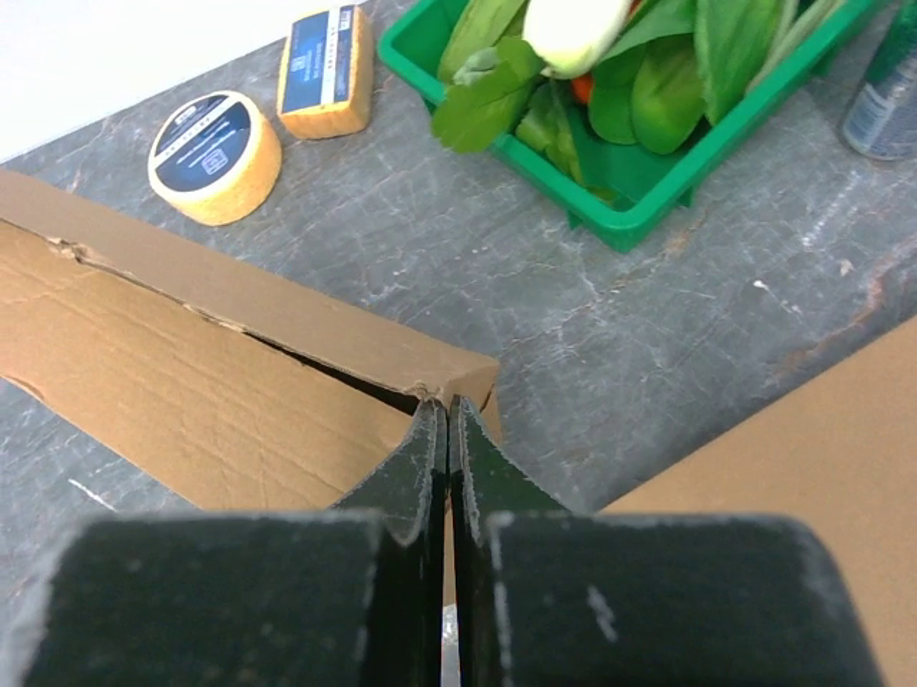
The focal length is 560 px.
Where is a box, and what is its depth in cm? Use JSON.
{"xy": [255, 392], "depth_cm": 20.4}
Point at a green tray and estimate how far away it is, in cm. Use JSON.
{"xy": [409, 36], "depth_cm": 40.8}
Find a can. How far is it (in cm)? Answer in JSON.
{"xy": [880, 122], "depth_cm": 32.0}
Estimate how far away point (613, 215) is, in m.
0.312
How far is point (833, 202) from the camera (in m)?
0.344
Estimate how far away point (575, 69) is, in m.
0.335
